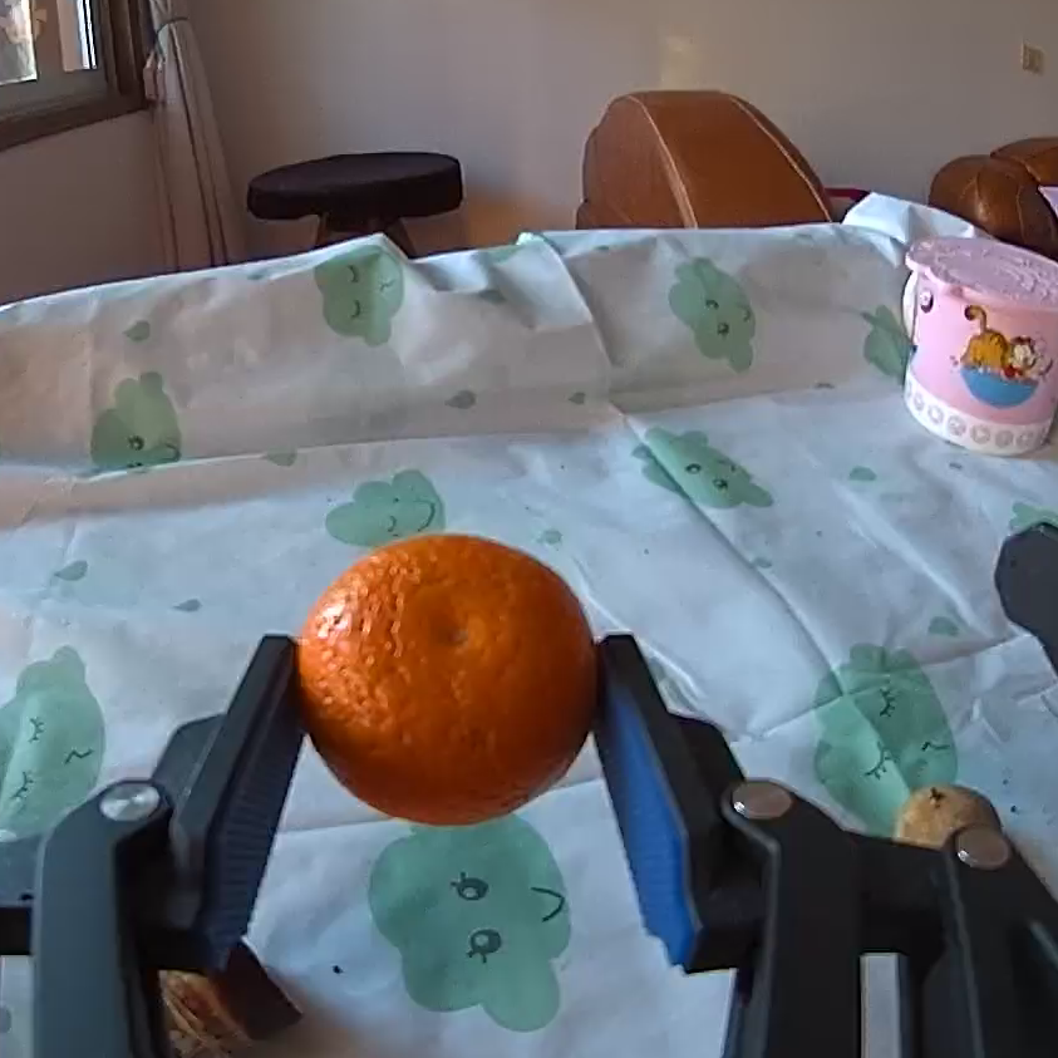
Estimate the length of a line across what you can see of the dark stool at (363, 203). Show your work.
Actual size ≈ 56.9 cm
Edge pixels: (247, 203), (461, 203)
Apparent size = 461 - 247 = 214 px
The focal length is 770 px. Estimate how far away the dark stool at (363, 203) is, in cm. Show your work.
Depth = focal length × actual size / apparent size = 770 × 56.9 / 214 = 204.7 cm
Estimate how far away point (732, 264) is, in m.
0.380
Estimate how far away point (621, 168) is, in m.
1.524
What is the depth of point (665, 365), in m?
0.353
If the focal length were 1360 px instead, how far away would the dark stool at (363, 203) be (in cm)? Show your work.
Depth = focal length × actual size / apparent size = 1360 × 56.9 / 214 = 361.6 cm
